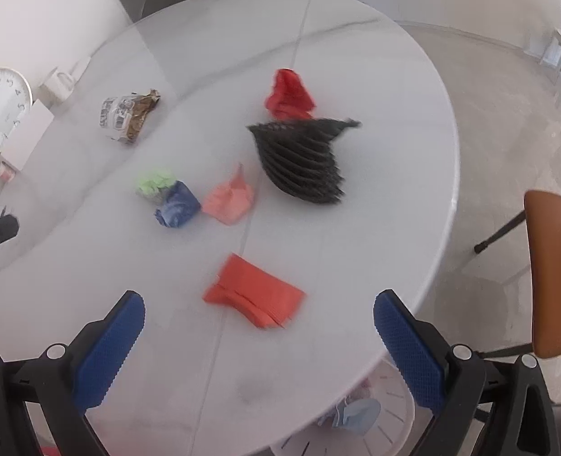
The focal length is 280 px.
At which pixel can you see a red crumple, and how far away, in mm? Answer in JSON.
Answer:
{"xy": [289, 96], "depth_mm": 311}

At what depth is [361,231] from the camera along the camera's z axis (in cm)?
26.4

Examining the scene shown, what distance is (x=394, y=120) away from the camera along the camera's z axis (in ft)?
1.021

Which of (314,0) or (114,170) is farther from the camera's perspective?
(314,0)

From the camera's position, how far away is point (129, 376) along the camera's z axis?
239 mm

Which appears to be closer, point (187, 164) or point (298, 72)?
point (187, 164)

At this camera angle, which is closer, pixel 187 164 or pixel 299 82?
pixel 299 82

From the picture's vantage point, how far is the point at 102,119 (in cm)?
37.8

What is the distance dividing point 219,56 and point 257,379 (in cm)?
52.2

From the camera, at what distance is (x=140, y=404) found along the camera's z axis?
224mm

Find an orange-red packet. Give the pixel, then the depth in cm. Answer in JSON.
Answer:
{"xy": [255, 290], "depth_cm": 24.1}

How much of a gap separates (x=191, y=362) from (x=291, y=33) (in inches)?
21.85

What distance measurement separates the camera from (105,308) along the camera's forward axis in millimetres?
278

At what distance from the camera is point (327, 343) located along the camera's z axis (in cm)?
22.8

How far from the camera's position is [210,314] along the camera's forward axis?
257 mm

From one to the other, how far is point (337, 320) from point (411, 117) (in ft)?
0.853

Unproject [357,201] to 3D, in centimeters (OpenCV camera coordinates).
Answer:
(7.9, -2.6, 27.7)

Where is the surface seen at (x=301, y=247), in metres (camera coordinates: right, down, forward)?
(0.020, 0.019, 0.269)

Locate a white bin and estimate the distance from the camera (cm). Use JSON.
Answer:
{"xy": [350, 429], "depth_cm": 43.7}

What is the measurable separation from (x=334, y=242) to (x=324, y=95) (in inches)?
8.33
